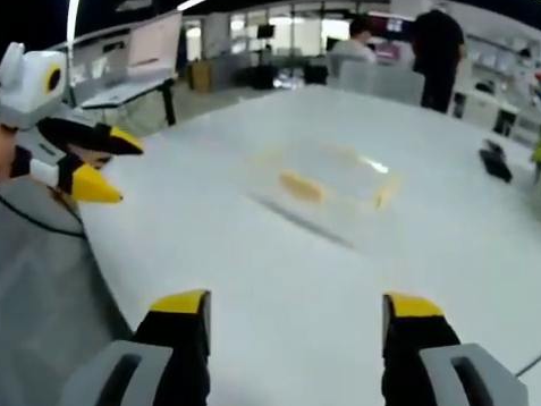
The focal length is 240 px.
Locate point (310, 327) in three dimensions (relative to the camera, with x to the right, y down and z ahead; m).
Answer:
(0.035, 0.119, 0.205)

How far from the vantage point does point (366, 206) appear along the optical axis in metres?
0.338

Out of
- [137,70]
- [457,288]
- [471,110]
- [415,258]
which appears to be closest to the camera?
[457,288]

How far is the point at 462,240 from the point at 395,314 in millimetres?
292

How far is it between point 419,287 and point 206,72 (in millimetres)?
5236

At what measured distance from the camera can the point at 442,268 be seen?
0.234 metres

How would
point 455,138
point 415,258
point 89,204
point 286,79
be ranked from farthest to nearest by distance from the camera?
point 286,79
point 455,138
point 89,204
point 415,258

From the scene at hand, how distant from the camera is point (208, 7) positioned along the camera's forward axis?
441.2 centimetres

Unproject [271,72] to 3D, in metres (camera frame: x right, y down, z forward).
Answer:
(-0.021, -2.676, 4.420)

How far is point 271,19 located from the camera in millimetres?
4475

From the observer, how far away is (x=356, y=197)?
359mm

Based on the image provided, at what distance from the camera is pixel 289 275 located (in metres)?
0.257

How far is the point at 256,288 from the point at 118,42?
6058 millimetres

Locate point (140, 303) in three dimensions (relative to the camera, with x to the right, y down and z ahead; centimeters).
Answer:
(-14.9, 11.4, 22.7)

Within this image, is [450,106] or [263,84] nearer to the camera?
[450,106]

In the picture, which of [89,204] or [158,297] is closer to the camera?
[158,297]

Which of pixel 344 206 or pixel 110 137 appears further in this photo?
pixel 344 206

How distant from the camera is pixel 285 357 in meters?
0.182

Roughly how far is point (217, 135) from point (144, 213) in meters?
0.316

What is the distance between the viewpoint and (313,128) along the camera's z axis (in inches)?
23.65

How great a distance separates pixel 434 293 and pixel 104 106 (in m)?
0.853

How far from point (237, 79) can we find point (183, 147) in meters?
4.892

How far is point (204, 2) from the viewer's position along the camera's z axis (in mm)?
4316
